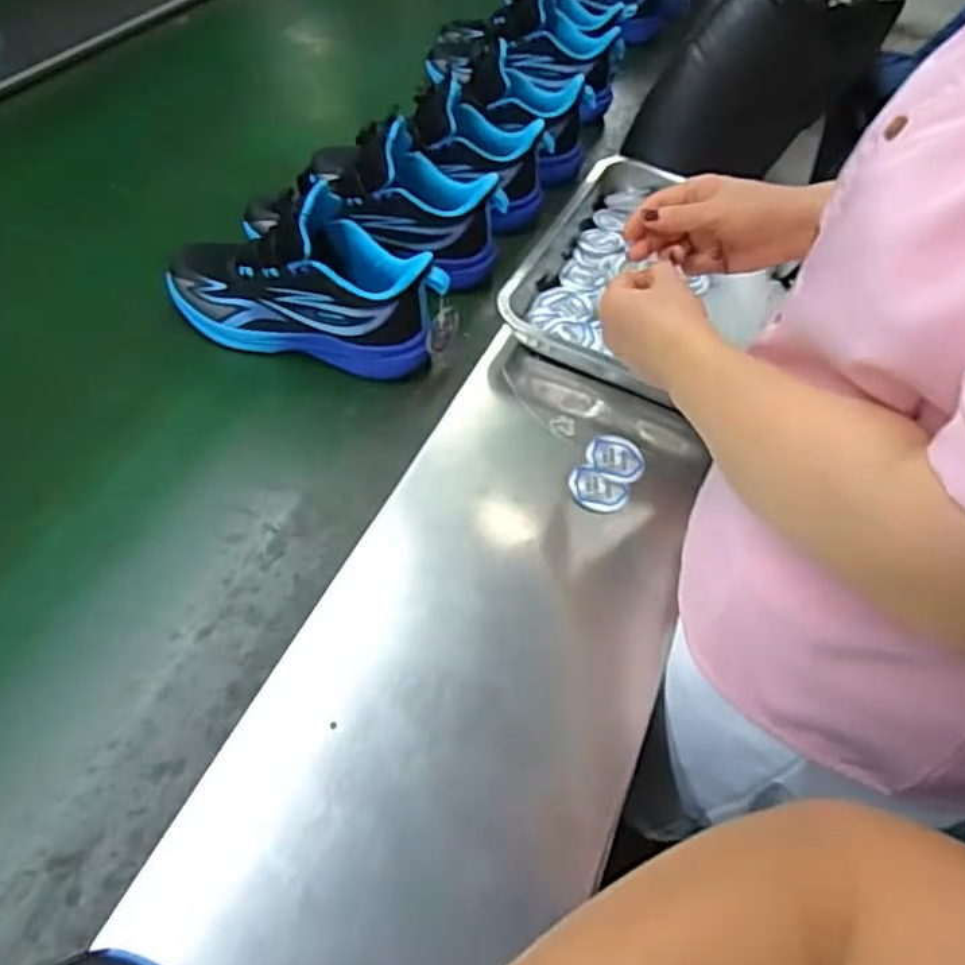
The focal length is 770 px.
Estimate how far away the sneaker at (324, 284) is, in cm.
70.9
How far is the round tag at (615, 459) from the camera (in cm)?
65.6
